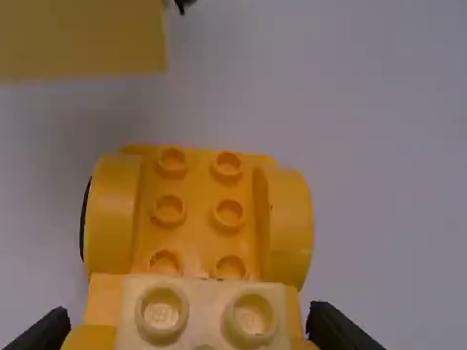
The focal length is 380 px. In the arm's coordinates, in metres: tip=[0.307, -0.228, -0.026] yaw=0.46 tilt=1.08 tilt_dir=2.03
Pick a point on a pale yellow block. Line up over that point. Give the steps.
Pale yellow block: at (205, 341)
Where the gripper would land: (191, 326)
Gap right in the picture ≈ 0.003 m
Gap up in the picture ≈ -0.009 m
Picture right, in the arm's axes = (cos(yaw), sin(yaw)) = (cos(0.46), sin(0.46)) = (0.896, 0.444)
Picture up, in the arm's axes = (-sin(yaw), cos(yaw)) = (-0.444, 0.896)
Move = gap right × picture right + gap up × picture up = 0.003 × (0.896, 0.444) + (-0.009) × (-0.444, 0.896) = (0.007, -0.007) m
Target = tip + move = (0.307, -0.228) + (0.007, -0.007) = (0.314, -0.235) m
Length of the move = √(0.007² + (-0.007)²) = 0.010 m
Already lined up (within 0.02 m)? 0.010 < 0.02, so yes
